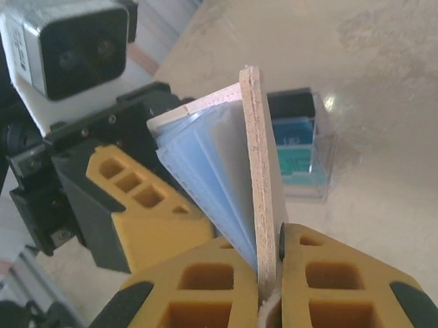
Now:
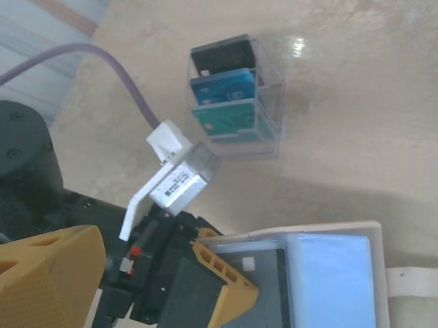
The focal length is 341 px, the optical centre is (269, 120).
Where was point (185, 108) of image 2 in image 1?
hidden
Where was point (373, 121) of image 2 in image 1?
[422, 179]
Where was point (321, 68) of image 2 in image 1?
[372, 125]
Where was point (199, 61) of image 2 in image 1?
hidden
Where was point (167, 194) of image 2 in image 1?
moved
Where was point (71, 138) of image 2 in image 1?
hidden
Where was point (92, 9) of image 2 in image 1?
[156, 51]
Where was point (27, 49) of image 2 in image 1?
hidden
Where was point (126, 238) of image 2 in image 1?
moved
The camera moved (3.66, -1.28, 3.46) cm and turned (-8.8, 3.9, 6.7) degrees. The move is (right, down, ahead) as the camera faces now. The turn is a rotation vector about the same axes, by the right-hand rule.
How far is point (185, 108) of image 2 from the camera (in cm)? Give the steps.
Match in image 1: hidden, so can't triangulate
Depth ≈ 48.8 cm
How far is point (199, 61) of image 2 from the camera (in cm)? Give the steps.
Match in image 1: hidden, so can't triangulate
Depth ≈ 40.7 cm
